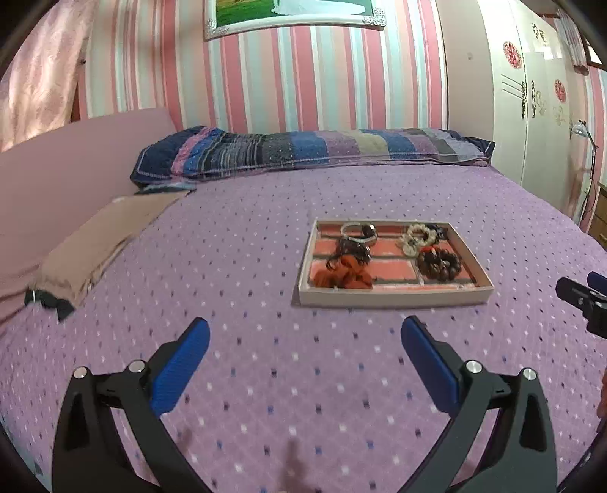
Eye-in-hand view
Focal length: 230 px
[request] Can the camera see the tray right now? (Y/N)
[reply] Y
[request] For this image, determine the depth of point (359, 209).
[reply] Approximately 64.8 cm.
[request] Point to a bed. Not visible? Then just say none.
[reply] (247, 242)
